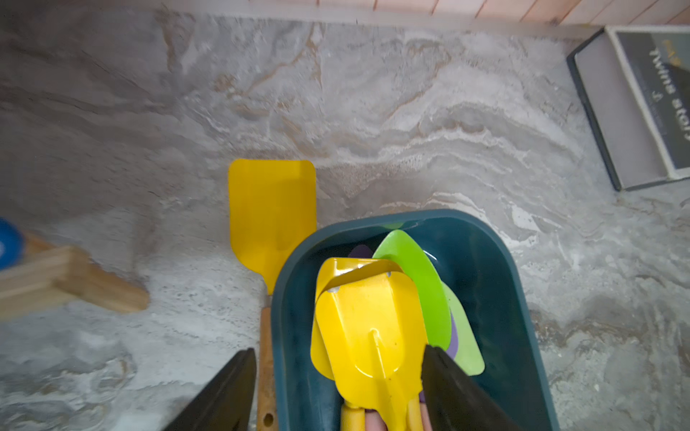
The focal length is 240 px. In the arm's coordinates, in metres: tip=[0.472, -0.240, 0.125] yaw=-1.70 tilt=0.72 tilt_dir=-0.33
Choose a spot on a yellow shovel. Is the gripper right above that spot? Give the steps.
Yellow shovel: at (369, 329)
Where the gripper would land: (324, 331)
Offset right in the image ≈ 0.028 m
Offset up in the image ≈ 0.001 m
Image right, in the arm's axes = (cos(yaw), sin(yaw)) = (cos(-1.70), sin(-1.70)) = (-0.129, -0.992)
Image up, in the arm's axes = (-sin(yaw), cos(yaw)) = (0.992, -0.129)
Move = offset right × image right + offset up × image up = 0.028 × (-0.129, -0.992) + 0.001 × (0.992, -0.129) = (-0.003, -0.028) m
New position = tip + move = (0.472, -0.240) + (-0.003, -0.028) = (0.469, -0.268) m
Length of the move = √((-0.003)² + (-0.028)²) = 0.028 m
Lined up (within 0.02 m)? 0.028 ≥ 0.02, so no
